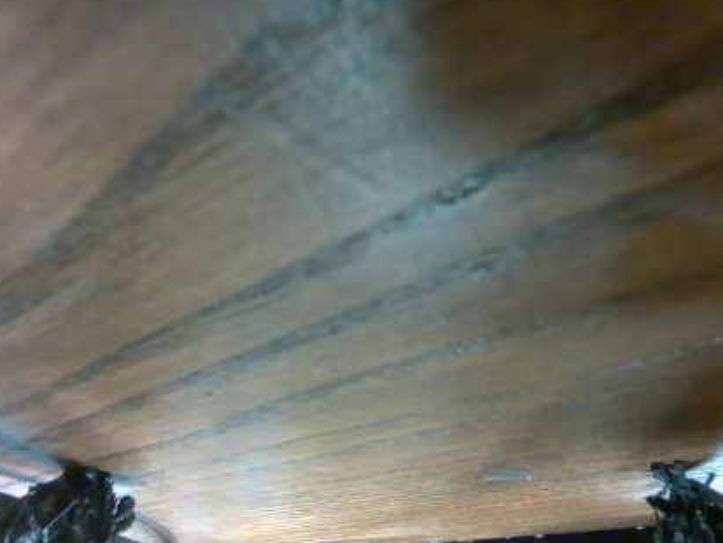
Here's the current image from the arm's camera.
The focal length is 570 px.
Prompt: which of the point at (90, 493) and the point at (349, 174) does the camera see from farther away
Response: The point at (90, 493)

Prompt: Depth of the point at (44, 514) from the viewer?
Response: 7.6 cm

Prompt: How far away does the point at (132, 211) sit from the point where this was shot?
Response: 4.0 cm

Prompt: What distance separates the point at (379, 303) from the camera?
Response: 4.9 cm

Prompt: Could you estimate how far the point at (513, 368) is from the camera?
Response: 6.0 cm

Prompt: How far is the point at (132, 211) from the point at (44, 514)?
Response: 5.7 cm

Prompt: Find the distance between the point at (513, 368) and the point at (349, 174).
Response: 3.4 cm

